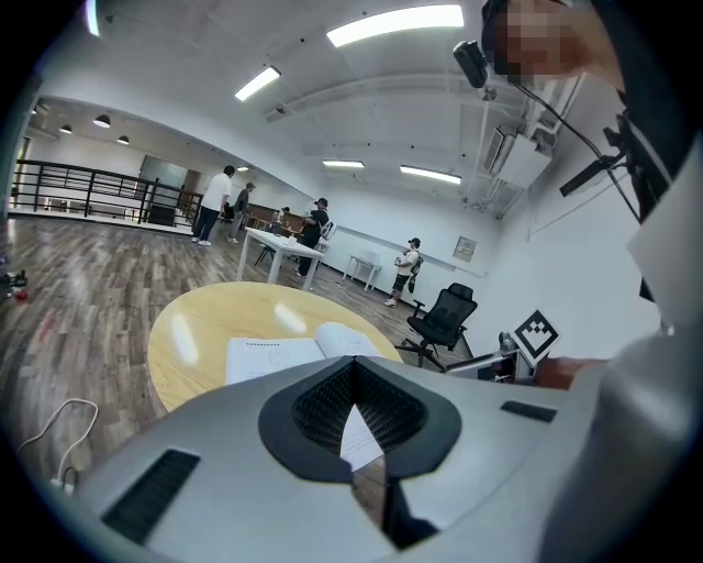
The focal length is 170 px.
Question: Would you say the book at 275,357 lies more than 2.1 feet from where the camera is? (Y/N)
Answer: N

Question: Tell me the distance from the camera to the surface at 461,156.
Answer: approx. 8.1 feet

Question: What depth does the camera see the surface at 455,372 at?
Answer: approx. 0.7 feet

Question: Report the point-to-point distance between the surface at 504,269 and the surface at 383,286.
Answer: approx. 9.9 feet

